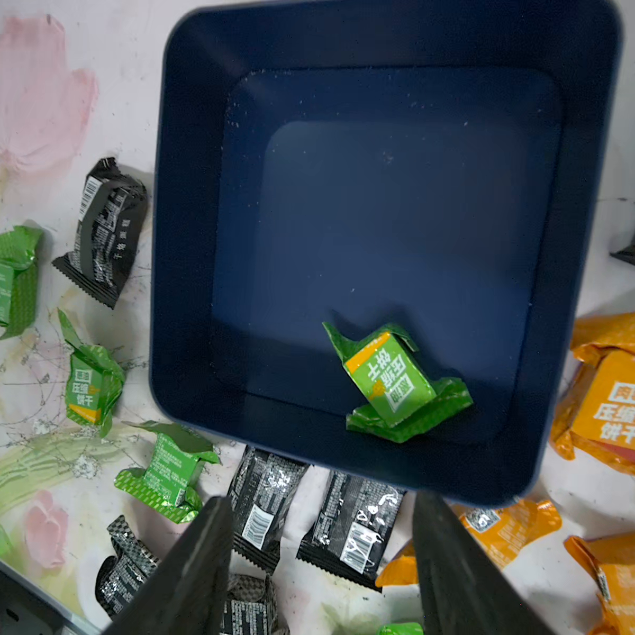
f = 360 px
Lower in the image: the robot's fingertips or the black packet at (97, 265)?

the robot's fingertips

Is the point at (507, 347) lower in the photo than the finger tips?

no

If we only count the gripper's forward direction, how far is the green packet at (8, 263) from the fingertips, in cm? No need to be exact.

19

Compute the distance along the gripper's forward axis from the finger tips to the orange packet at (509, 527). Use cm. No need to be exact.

5

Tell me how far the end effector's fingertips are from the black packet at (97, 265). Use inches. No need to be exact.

8

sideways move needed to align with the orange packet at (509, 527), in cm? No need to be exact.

right 9

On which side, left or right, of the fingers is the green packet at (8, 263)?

left

